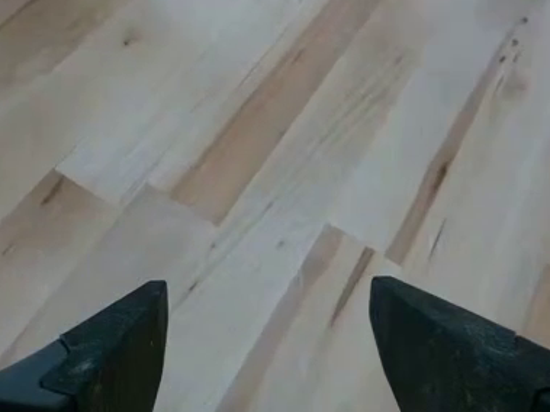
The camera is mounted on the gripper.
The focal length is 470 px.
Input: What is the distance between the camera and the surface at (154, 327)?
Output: 0.089 m.
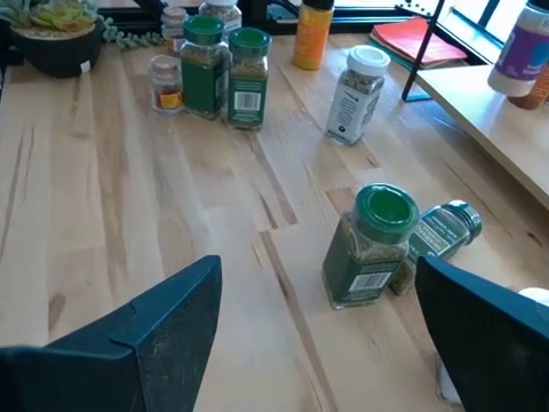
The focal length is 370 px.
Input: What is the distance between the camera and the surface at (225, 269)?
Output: 0.325 m.
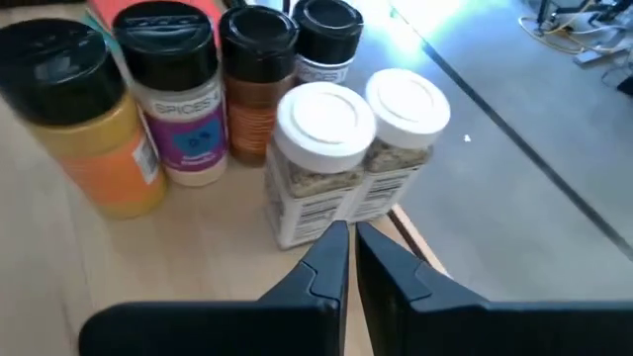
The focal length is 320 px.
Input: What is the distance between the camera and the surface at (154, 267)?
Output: 0.195 m.
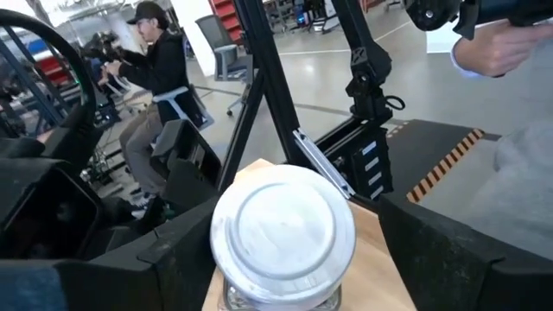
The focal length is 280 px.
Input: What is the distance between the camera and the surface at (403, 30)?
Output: 4.662 m.
